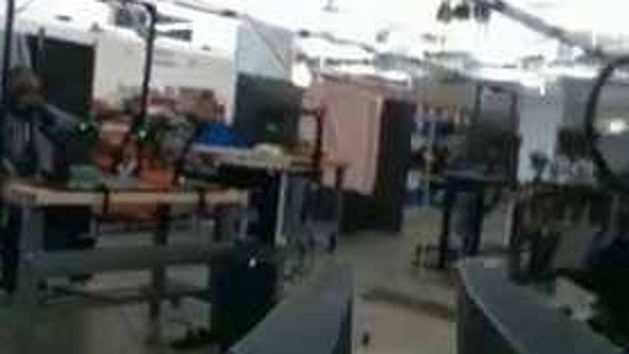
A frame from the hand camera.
The distance between the lens and the point at (221, 39) is 5.59 m.
Seen from the camera, the point at (48, 159) lies at a depth of 3.59 m.
In the depth comparison of the point at (389, 350) and the point at (400, 7), the closer one is the point at (389, 350).
The range from the camera to the point at (375, 214) is 5.67 m.
The actual distance between the point at (389, 350) and the point at (221, 39) is close to 2.67 m.
